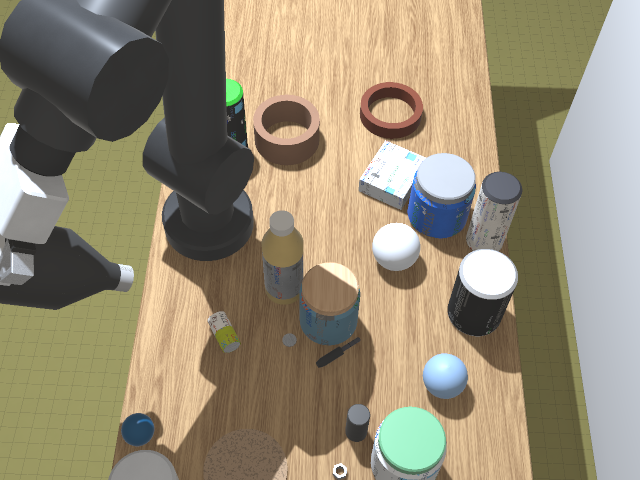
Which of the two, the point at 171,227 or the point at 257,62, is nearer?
the point at 171,227

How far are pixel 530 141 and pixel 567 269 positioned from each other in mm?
428

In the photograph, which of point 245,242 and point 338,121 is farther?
point 338,121

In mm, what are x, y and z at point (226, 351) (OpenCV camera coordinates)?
(-123, 146, 1080)

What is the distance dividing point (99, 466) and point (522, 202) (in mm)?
1245

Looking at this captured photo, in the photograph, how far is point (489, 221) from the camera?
1.105 metres

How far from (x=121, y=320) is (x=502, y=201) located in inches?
46.68

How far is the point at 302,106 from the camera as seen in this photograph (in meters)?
1.268

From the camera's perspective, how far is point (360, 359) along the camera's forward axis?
1.086m

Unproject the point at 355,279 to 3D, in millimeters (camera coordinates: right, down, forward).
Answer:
(45, 50, 1041)

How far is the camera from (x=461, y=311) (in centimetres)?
107.0

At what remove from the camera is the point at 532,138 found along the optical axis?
7.598ft

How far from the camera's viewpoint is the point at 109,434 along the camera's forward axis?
1827 millimetres

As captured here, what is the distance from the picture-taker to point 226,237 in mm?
1146

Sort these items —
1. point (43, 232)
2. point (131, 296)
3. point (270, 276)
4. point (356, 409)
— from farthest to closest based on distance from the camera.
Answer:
point (131, 296), point (270, 276), point (356, 409), point (43, 232)

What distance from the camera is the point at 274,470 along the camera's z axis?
99.9cm

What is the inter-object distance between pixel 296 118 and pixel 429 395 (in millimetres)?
492
